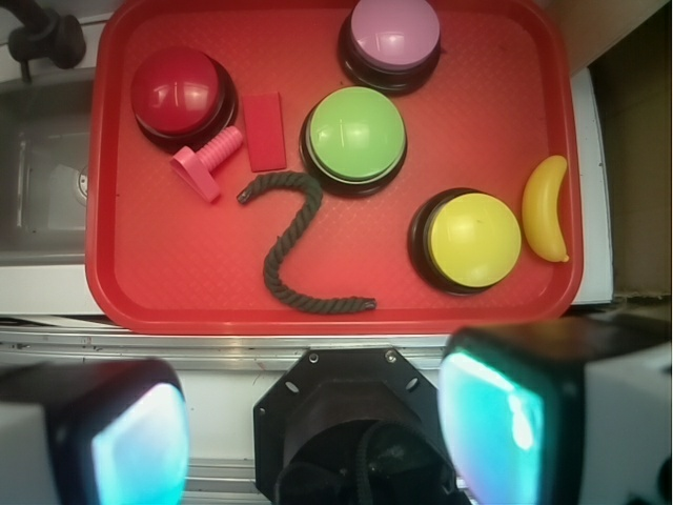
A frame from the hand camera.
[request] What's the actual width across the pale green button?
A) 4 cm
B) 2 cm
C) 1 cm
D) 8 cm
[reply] D)
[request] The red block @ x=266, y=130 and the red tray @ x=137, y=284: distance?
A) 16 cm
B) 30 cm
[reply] A)
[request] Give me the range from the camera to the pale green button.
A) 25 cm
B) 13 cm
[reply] A)
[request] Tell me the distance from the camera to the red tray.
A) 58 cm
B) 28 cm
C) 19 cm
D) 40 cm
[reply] B)
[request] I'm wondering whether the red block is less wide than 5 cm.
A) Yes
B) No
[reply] A)
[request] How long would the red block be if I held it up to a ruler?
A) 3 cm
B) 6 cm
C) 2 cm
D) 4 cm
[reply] B)
